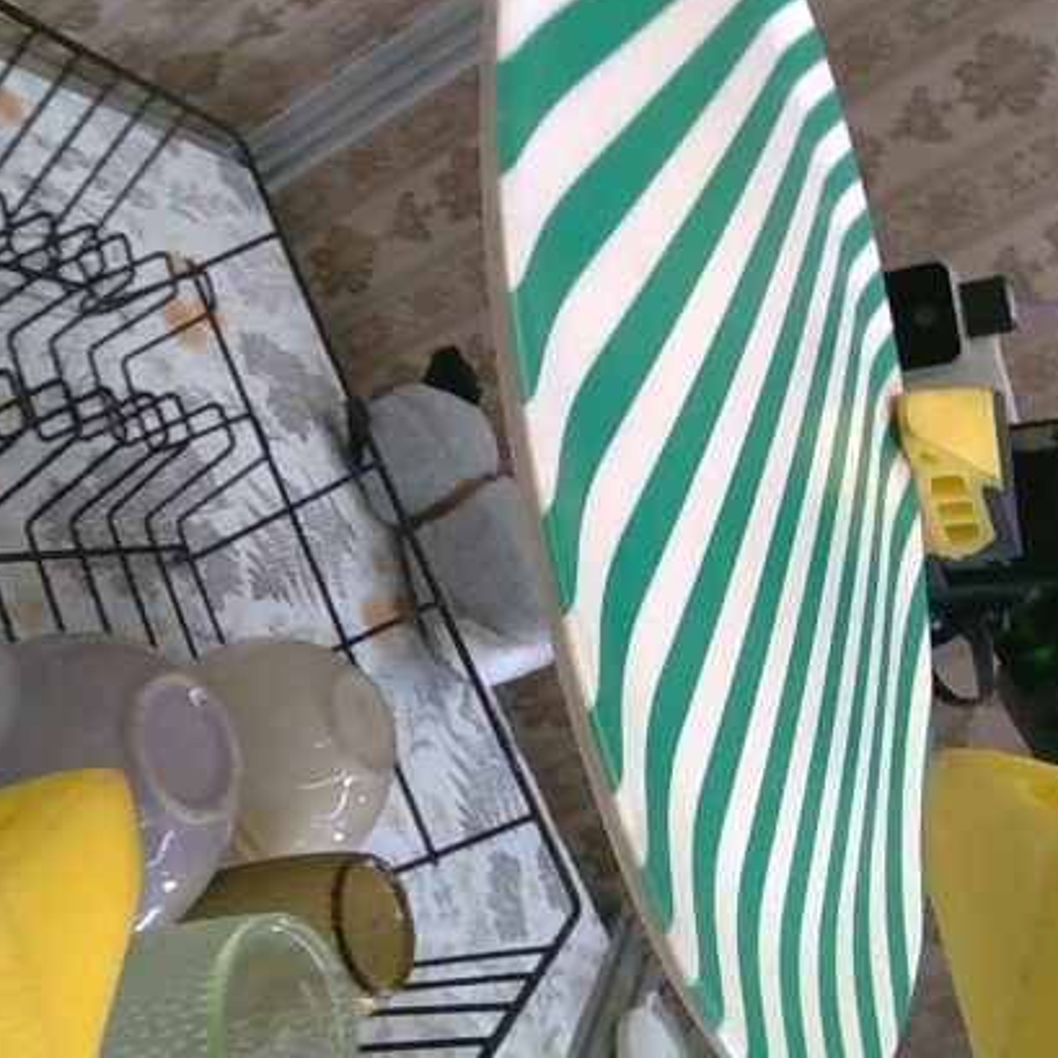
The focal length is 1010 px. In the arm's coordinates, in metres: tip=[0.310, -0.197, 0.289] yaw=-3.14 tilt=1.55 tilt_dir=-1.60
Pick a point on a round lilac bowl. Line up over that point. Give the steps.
Round lilac bowl: pixel (109, 702)
Going straight down, the gripper lands: left of the image
Error right in the image ≈ 0.054 m
Error up in the image ≈ 0.174 m
Image right, in the arm's axes = (cos(yaw), sin(yaw)) = (cos(-3.14), sin(-3.14)) = (-1.000, -0.002)
Image up, in the arm's axes = (-sin(yaw), cos(yaw)) = (0.002, -1.000)
Move = error right × image right + error up × image up = 0.054 × (-1.000, -0.002) + 0.174 × (0.002, -1.000) = (-0.054, -0.174) m
Goal = tip + move = (0.310, -0.197) + (-0.054, -0.174) = (0.256, -0.371) m
Length of the move = √((-0.054)² + (-0.174)²) = 0.182 m
Lined up before moving (within 0.02 m)? 0.182 ≥ 0.02, so no
